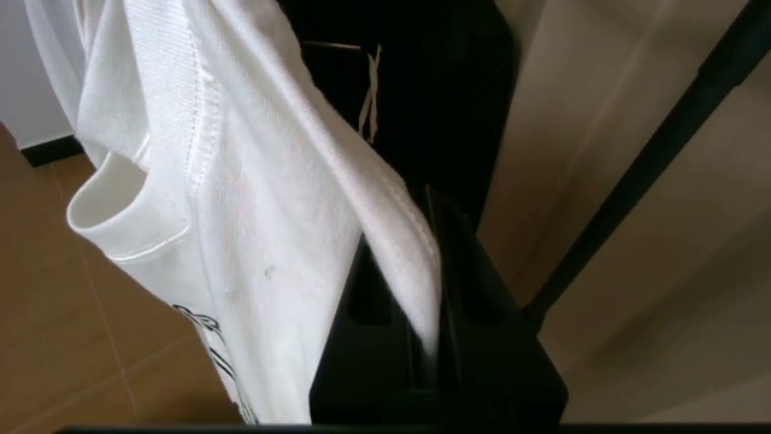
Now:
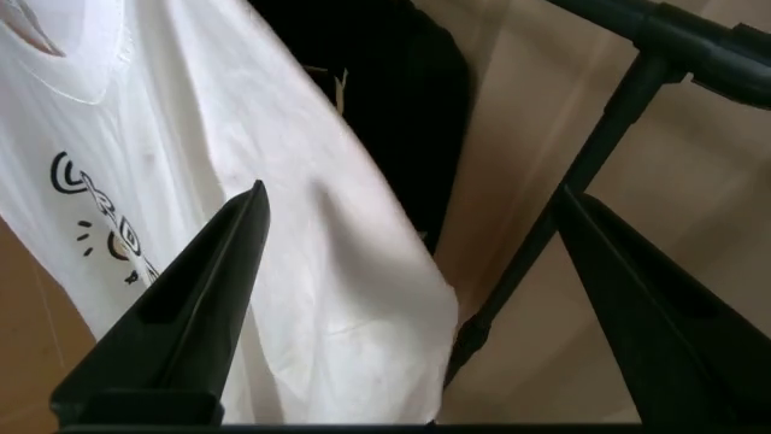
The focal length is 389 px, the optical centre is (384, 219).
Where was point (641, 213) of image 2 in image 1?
[712, 187]
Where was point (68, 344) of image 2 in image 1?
[119, 330]
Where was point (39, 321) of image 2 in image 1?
[92, 309]
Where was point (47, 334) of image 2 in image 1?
[100, 321]
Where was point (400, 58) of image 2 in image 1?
[438, 30]
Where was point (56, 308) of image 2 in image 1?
[106, 296]
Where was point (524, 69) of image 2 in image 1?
[576, 33]
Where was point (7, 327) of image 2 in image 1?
[65, 315]
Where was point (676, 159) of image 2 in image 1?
[759, 124]
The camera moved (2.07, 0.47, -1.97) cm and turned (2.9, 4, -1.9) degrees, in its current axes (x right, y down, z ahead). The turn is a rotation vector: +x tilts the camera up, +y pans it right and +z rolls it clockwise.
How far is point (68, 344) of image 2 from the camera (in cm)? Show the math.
In image 1: (119, 330)
Lens distortion: small
Corrected for the turn = (119, 330) rotated by (-2.9, -4, 1.9) degrees = (68, 348)
Shift in y = 348 - 344 = 4 px, too small to triangulate
Depth: about 105.2 cm
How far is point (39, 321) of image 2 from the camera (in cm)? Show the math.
In image 1: (92, 309)
Lens distortion: too large to triangulate
Depth: about 106.8 cm
